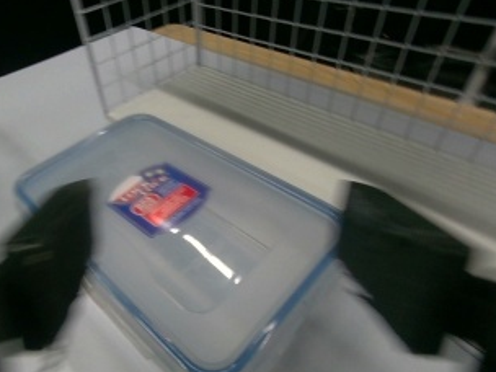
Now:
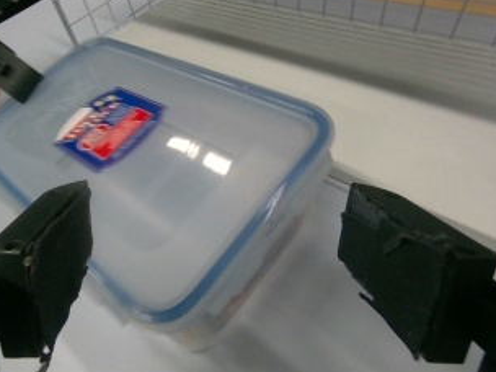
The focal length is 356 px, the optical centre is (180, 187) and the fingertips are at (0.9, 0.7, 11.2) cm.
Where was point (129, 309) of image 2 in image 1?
[182, 367]
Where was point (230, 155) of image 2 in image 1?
[264, 246]
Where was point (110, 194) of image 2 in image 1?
[162, 259]
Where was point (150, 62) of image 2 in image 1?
[192, 143]
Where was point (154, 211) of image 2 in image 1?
[201, 284]
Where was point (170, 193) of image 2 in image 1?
[214, 269]
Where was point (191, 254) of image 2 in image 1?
[234, 328]
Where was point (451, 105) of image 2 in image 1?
[437, 210]
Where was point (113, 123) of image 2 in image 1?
[163, 194]
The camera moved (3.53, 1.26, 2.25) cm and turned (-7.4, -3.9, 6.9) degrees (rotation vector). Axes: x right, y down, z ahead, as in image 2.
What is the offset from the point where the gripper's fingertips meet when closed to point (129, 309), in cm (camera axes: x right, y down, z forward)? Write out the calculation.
Match in image 1: (182, 367)
Lens distortion: small
With the camera's turn undone = (182, 367) rotated by (7.4, 3.9, -6.9) degrees = (223, 310)
Disparity in x = 223 - 129 = 94 px
Pixels from centre = 223 - 180 = 43 px
Depth = (focal length * move right - pixels from centre * move ahead) / disparity = (356 * 3.53 - 43 * 2.25) / 94 = (1256.68 - 96.75) / 94 = 1159.93 / 94 = 12.3 cm
Right of the camera = (x - centre x) * depth / focal length = (129 - 180) * 12.3 / 356 = -1.8 cm
Down from the camera = (y - centre y) * depth / focal length = (309 - 187) * 12.3 / 356 = 4.2 cm
From the fingertips = (right, down, depth) - fingertips = (-1.8, 4.2, 12.3) - (0.9, 0.7, 11.2) = (-2.7, 3.5, 1.1) cm
Between the fingers? no
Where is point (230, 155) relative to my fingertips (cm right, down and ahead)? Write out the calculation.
Match in image 1: (264, 246)
Lens distortion: small
With the camera's turn undone = (264, 246) rotated by (7.4, 3.9, -6.9) degrees = (293, 188)
Disparity in x = 293 - 230 = 63 px
Pixels from centre = 293 - 180 = 113 px
Depth = (focal length * move right - pixels from centre * move ahead) / disparity = (356 * 3.53 - 113 * 2.25) / 63 = (1256.68 - 254.25) / 63 = 1002.43 / 63 = 15.9 cm
Right of the camera = (x - centre x) * depth / focal length = (230 - 180) * 15.9 / 356 = 2.2 cm
Down from the camera = (y - centre y) * depth / focal length = (155 - 187) * 15.9 / 356 = -1.4 cm
From the fingertips = (right, down, depth) - fingertips = (2.2, -1.4, 15.9) - (0.9, 0.7, 11.2) = (1.3, -2.1, 4.7) cm
Between the fingers? no
